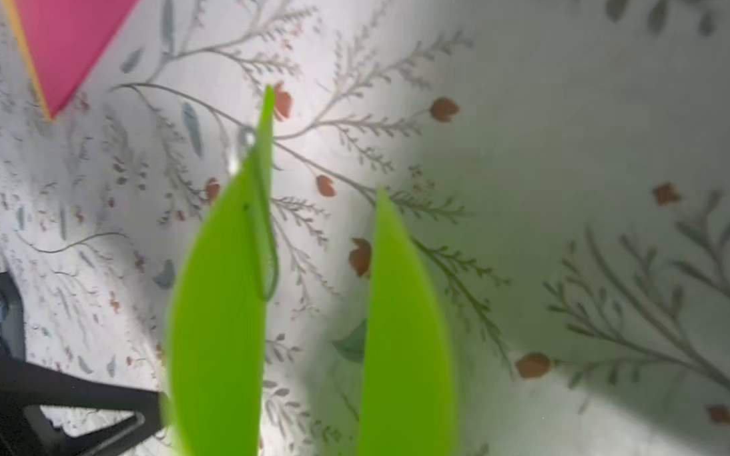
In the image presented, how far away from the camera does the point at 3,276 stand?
42.7 cm

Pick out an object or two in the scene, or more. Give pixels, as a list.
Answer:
- clip (261,216)

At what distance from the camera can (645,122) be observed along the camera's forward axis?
0.09m

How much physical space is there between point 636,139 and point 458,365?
0.211 ft

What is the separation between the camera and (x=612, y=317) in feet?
0.33

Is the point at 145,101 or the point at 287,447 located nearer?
the point at 287,447

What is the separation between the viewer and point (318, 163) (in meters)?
0.14

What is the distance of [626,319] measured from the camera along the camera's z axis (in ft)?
0.32

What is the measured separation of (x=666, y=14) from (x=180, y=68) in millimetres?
159

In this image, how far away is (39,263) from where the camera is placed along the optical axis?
1.159ft

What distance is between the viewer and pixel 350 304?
14.3 cm

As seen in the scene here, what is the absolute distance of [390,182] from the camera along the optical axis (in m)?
0.13

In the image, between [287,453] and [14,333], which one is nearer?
[287,453]

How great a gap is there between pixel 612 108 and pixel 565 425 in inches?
2.59

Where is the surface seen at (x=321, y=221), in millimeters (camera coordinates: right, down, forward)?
(-15, -2, 144)

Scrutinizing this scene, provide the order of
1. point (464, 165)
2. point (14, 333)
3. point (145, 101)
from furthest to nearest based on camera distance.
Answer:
point (14, 333)
point (145, 101)
point (464, 165)

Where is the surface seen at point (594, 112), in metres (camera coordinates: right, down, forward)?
(0.044, -0.021, 0.095)
